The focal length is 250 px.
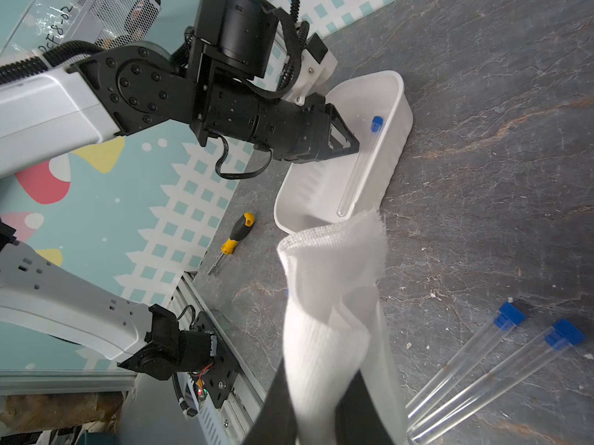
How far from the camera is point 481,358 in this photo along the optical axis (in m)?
0.210

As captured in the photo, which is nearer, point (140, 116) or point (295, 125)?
point (140, 116)

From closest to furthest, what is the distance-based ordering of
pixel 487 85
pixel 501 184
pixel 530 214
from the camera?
pixel 530 214, pixel 501 184, pixel 487 85

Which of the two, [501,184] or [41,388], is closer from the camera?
[501,184]

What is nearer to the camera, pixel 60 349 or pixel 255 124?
pixel 255 124

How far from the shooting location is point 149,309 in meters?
0.422

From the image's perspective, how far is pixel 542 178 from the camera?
0.721 ft

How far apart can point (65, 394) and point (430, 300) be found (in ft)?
2.785

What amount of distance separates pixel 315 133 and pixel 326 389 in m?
0.268

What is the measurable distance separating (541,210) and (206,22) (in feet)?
1.116

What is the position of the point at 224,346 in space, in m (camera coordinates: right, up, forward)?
(-0.131, -0.214, 0.476)

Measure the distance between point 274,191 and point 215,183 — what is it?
0.287 m

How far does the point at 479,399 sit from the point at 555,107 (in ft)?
0.886

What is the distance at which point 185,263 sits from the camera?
0.758 meters

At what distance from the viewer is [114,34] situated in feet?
1.549

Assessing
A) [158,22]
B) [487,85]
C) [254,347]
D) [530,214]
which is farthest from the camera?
[158,22]

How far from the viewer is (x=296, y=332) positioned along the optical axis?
6.8 centimetres

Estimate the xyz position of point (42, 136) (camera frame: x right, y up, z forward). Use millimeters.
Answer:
(-215, 68, 226)

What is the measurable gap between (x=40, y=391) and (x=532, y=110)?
1019 millimetres

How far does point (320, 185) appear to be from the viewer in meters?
0.441

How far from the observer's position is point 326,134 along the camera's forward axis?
0.304 m

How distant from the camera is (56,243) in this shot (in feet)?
1.936

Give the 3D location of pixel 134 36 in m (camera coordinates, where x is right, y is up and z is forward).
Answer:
(-0.307, 0.332, 0.487)
